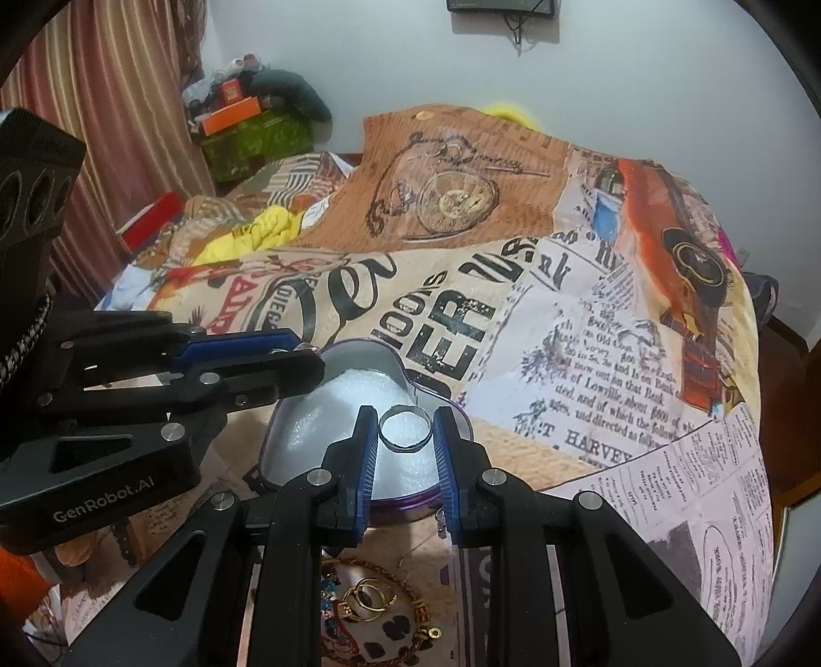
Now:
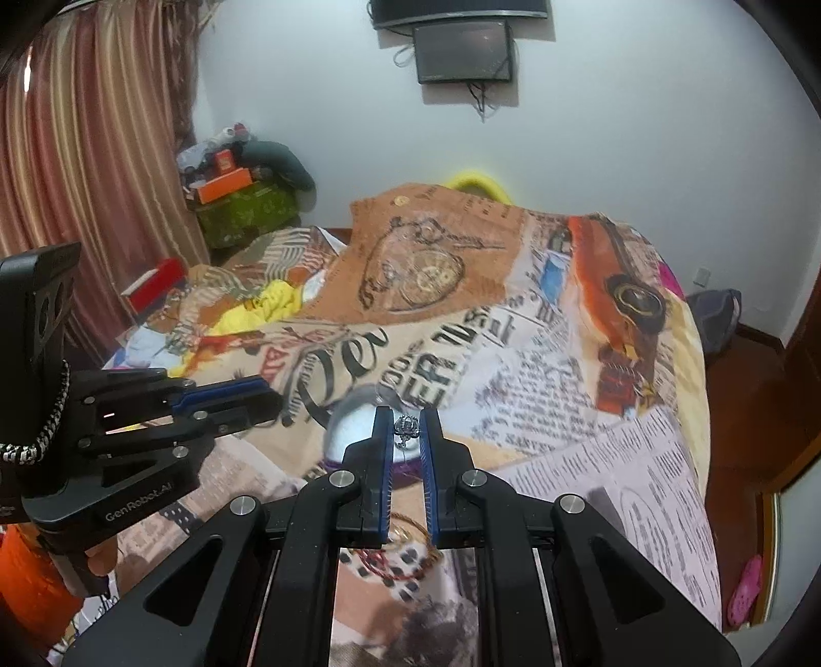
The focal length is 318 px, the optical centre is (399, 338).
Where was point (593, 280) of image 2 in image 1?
[649, 231]
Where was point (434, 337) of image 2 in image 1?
[463, 269]
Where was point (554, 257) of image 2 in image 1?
[604, 198]
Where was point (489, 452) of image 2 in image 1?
[541, 459]
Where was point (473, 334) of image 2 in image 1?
[518, 269]
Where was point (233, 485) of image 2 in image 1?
hidden
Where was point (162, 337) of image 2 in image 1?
[148, 275]
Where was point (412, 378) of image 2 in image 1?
[426, 327]
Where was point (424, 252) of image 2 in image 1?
[449, 172]
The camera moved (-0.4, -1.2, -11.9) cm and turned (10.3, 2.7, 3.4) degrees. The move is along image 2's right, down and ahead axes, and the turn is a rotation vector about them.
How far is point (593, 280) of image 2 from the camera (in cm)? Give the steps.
Match in image 1: (649, 231)
Lens distortion: too large to triangulate
Depth by eye ~ 55.6 cm
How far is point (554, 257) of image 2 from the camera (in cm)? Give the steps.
Match in image 1: (604, 198)
Lens distortion: too large to triangulate
Depth by eye ~ 61.6 cm
